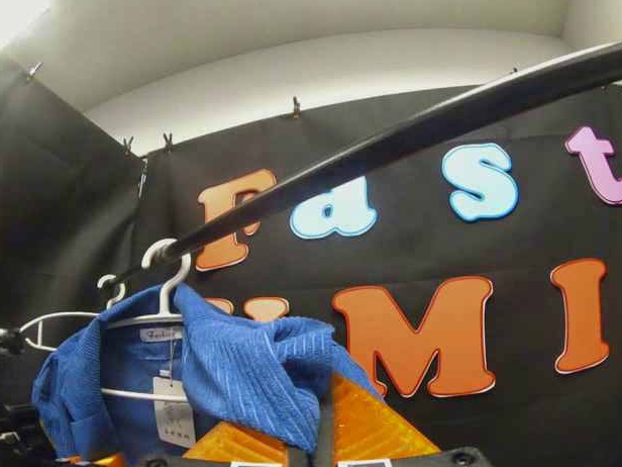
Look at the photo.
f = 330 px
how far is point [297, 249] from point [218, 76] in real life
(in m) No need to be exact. About 1.84m, straight-line.
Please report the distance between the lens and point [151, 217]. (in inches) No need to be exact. It's about 35in away.
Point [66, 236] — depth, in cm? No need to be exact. About 80cm from the camera.
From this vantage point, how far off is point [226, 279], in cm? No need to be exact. 79cm, roughly.
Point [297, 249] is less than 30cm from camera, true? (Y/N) N.
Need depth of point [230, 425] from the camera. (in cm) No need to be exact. It's 9cm away.
